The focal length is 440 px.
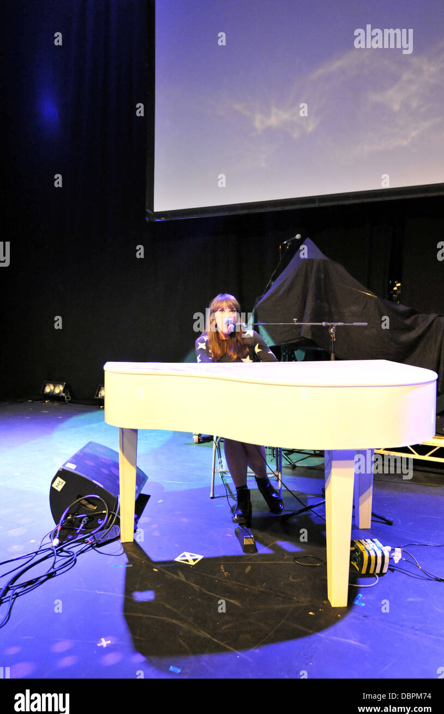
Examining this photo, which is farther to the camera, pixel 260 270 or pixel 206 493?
pixel 260 270

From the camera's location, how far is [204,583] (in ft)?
5.74

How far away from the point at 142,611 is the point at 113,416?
0.74 m

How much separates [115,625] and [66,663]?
21 cm

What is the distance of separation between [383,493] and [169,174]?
377cm

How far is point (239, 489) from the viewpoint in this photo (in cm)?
233

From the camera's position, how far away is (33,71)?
5.78 meters

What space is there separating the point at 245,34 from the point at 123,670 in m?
4.84

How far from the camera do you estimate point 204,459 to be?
11.4 feet

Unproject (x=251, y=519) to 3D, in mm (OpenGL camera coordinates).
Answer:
(150, -833, -2290)

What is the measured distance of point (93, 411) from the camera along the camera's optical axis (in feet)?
17.7

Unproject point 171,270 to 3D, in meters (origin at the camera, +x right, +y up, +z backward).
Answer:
(-0.60, 1.02, -5.22)

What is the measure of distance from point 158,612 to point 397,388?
1122mm

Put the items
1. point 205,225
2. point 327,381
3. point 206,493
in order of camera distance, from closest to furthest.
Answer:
point 327,381 < point 206,493 < point 205,225

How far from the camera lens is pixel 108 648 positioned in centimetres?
136

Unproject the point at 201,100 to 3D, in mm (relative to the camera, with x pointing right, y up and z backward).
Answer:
(-215, 2621, -4466)

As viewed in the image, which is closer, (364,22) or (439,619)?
(439,619)

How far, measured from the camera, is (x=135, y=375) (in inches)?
70.5

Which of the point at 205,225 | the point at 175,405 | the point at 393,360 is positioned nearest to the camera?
the point at 175,405

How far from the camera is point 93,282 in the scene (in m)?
5.76

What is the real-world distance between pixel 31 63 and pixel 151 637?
22.5 ft

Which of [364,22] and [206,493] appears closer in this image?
[206,493]

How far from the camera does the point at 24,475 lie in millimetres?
2989
